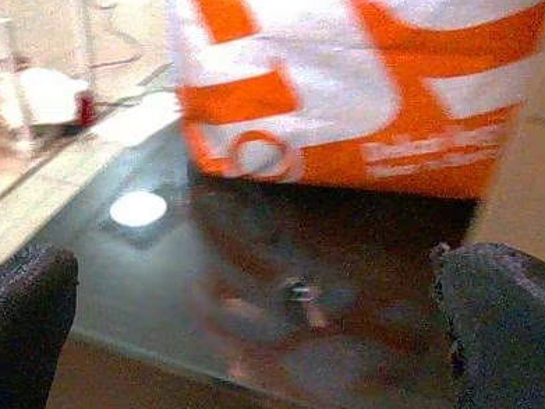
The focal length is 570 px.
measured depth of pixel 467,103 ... 16.2 inches
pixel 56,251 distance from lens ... 3.7 inches
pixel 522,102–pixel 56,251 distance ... 13.3 inches
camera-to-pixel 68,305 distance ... 3.8 inches
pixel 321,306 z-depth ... 15.4 inches
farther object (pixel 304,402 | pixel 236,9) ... pixel 236,9
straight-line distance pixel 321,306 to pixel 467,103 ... 6.9 inches
